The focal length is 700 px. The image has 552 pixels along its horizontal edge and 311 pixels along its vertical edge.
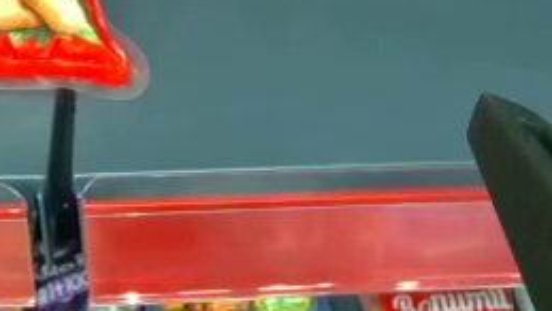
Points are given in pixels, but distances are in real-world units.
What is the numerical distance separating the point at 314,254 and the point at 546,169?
146 mm

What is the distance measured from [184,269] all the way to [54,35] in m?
0.104

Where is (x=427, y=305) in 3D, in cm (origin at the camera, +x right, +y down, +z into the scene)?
(13.3, 13.7, 66.0)

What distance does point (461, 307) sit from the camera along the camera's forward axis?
2.165 ft

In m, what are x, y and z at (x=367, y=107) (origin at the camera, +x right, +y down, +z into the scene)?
(0.034, -0.019, 0.282)

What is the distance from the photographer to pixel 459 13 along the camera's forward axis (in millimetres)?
328

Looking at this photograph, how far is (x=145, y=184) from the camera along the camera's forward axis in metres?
0.240

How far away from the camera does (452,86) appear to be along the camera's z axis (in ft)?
0.971

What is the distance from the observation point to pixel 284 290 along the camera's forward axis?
25.5cm

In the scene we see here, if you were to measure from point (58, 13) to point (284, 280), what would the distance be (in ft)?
0.431

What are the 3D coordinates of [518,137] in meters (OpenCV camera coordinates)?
(0.039, -0.003, 0.120)

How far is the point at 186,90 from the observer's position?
0.276 metres

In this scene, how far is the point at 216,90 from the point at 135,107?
0.034m

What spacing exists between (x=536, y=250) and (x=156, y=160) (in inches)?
6.28

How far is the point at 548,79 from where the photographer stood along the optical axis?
1.000 ft

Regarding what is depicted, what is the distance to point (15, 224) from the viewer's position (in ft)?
0.752

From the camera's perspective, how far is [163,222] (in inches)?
9.28

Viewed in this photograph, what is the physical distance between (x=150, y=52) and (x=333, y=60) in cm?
7.7
